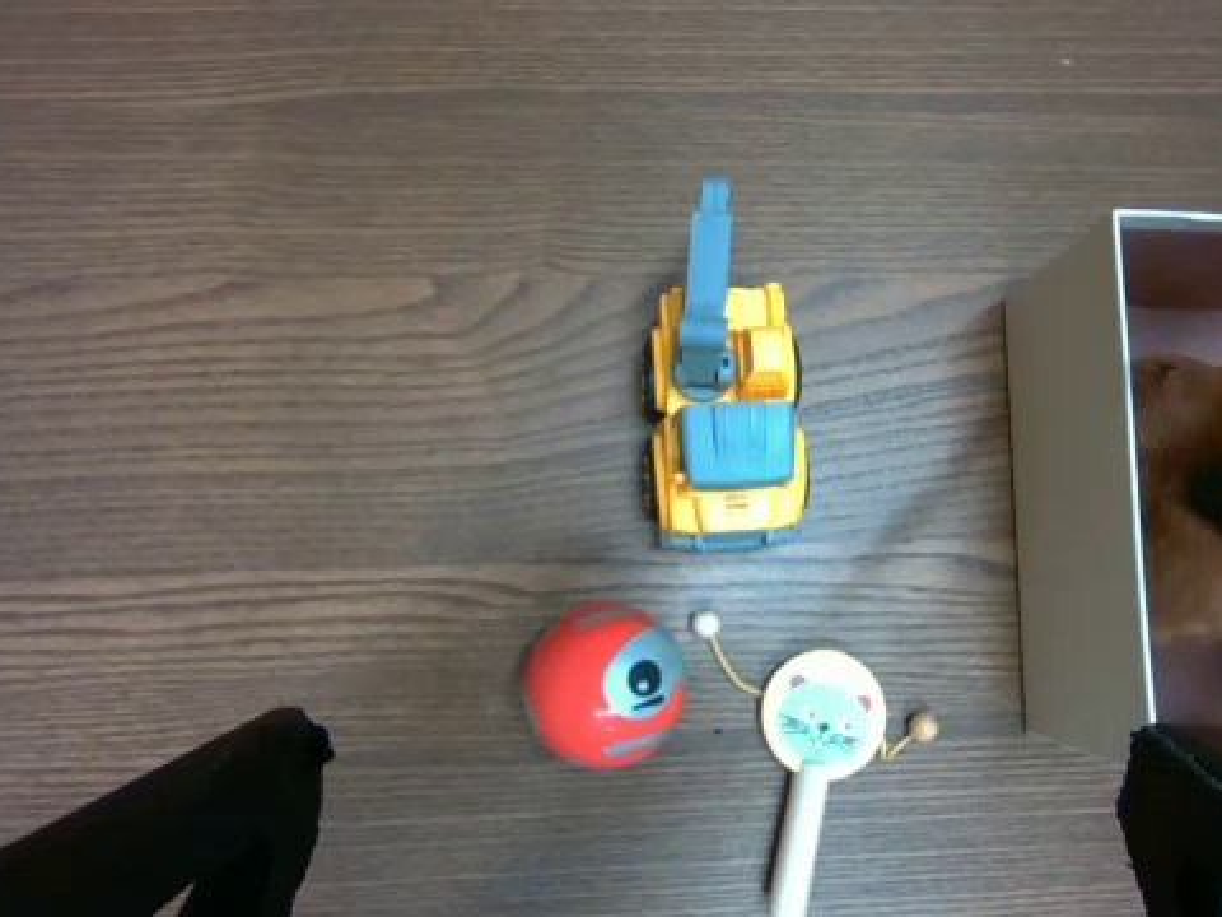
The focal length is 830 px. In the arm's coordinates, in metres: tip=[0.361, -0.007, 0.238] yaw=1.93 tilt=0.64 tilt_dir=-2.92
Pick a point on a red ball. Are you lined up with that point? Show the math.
Red ball: at (602, 689)
Going straight down, the gripper lands at: (666, 656)
Error right in the picture ≈ -0.022 m
Error up in the picture ≈ -0.010 m
Picture right, in the arm's axes = (cos(yaw), sin(yaw)) = (cos(1.93), sin(1.93)) = (-0.352, 0.936)
Picture up, in the arm's axes = (-sin(yaw), cos(yaw)) = (-0.936, -0.352)
Move = error right * picture right + error up * picture up = -0.022 * (-0.352, 0.936) + (-0.010) * (-0.936, -0.352) = (0.017, -0.017) m
Goal = tip + move = (0.361, -0.007) + (0.017, -0.017) = (0.378, -0.024) m
Length of the move = sqrt(0.017^2 + (-0.017)^2) = 0.024 m
Lined up (within 0.02 m)? 0.024 >= 0.02, so no
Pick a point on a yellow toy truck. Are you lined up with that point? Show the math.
Yellow toy truck: at (724, 419)
Going straight down, the gripper lands at: (666, 656)
Error right in the picture ≈ 0.018 m
Error up in the picture ≈ 0.081 m
Picture right, in the arm's axes = (cos(yaw), sin(yaw)) = (cos(1.93), sin(1.93)) = (-0.352, 0.936)
Picture up, in the arm's axes = (-sin(yaw), cos(yaw)) = (-0.936, -0.352)
Move = error right * picture right + error up * picture up = 0.018 * (-0.352, 0.936) + 0.081 * (-0.936, -0.352) = (-0.082, -0.012) m
Goal = tip + move = (0.361, -0.007) + (-0.082, -0.012) = (0.279, -0.019) m
Length of the move = sqrt((-0.082)^2 + (-0.012)^2) = 0.083 m
Lined up (within 0.02 m)? 0.083 >= 0.02, so no
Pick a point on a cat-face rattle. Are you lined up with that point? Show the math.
Cat-face rattle: at (818, 727)
Going straight down, the gripper lands at: (666, 656)
Error right in the picture ≈ 0.062 m
Error up in the picture ≈ -0.030 m
Picture right, in the arm's axes = (cos(yaw), sin(yaw)) = (cos(1.93), sin(1.93)) = (-0.352, 0.936)
Picture up, in the arm's axes = (-sin(yaw), cos(yaw)) = (-0.936, -0.352)
Move = error right * picture right + error up * picture up = 0.062 * (-0.352, 0.936) + (-0.030) * (-0.936, -0.352) = (0.006, 0.069) m
Goal = tip + move = (0.361, -0.007) + (0.006, 0.069) = (0.367, 0.062) m
Length of the move = sqrt(0.006^2 + 0.069^2) = 0.069 m
Lined up (within 0.02 m)? 0.069 >= 0.02, so no
